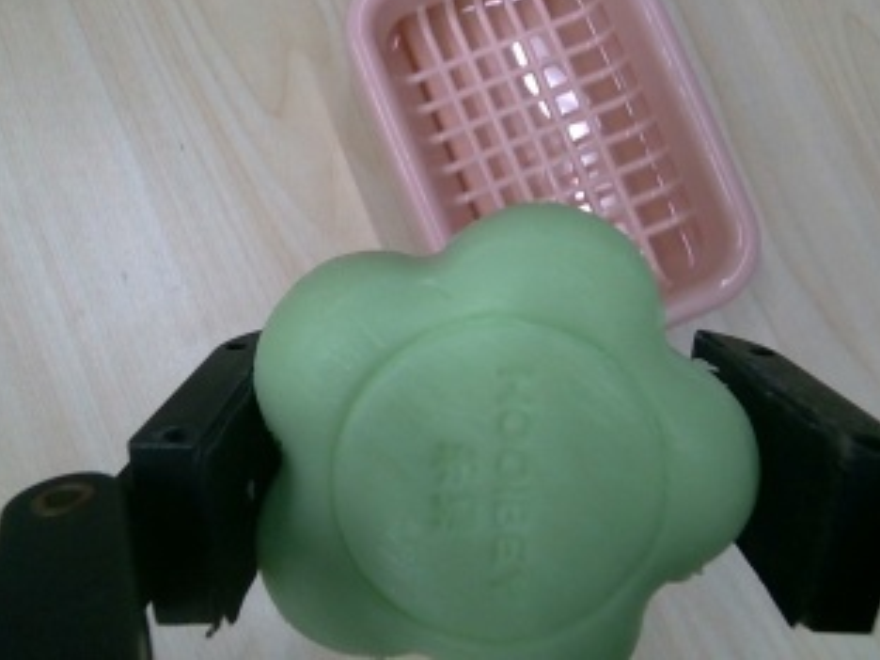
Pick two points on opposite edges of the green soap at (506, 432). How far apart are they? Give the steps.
Actual size: about 5.5 cm
Edge pixels: (275, 432), (748, 432)
Size in pixels = 748 - 275 = 473 px
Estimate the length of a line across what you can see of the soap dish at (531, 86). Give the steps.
Actual size: about 8.3 cm
Edge pixels: (410, 197), (695, 81)
Size in pixels = sqrt((695 - 410)^2 + (197 - 81)^2) = 308 px
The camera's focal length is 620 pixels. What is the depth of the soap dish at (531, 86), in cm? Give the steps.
Depth = focal length * actual size / size in pixels = 620 * 8.3 / 308 = 16.7 cm
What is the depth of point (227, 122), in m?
0.199
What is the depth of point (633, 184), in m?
0.182
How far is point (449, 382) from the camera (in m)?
0.064
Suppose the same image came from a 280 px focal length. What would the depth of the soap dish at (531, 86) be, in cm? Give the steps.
Depth = focal length * actual size / size in pixels = 280 * 8.3 / 308 = 7.5 cm
